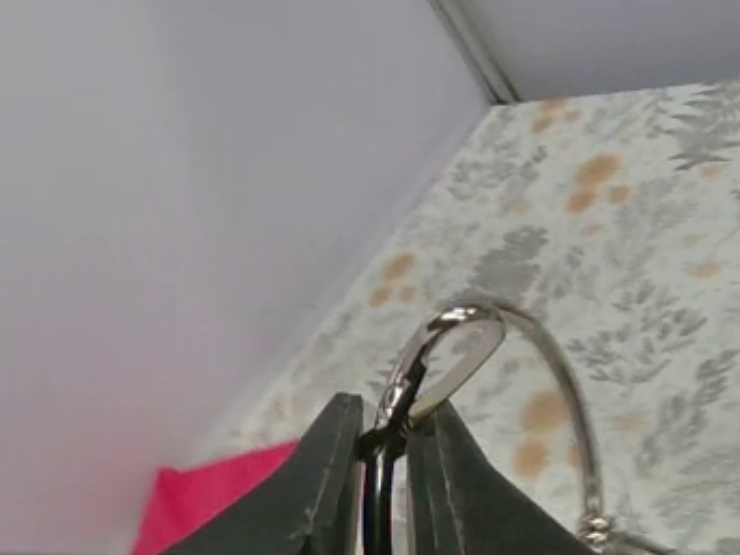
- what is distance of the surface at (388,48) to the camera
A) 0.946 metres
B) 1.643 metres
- A
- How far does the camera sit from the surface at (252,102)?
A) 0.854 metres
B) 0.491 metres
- A
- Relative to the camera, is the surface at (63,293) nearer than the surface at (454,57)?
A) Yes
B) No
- A
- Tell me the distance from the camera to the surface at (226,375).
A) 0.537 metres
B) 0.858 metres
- B
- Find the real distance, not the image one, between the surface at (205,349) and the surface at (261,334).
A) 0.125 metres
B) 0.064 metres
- B
